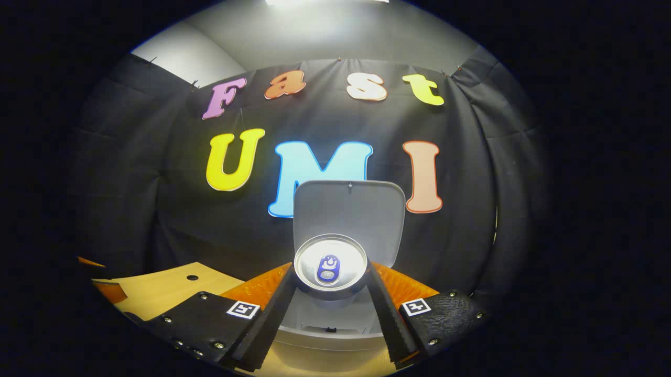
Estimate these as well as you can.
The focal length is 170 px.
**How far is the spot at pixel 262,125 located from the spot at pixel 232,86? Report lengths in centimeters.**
Close to 46.6 centimeters.

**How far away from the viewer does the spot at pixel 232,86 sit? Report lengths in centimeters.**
It's roughly 65.3 centimeters from the lens.

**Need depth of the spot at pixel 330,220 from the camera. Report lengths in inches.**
Depth: 9.8 inches.

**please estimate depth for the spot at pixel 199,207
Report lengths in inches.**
The depth is 22.6 inches.

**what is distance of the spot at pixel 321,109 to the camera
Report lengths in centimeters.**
Close to 63.3 centimeters.

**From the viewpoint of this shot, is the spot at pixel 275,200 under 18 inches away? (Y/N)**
N

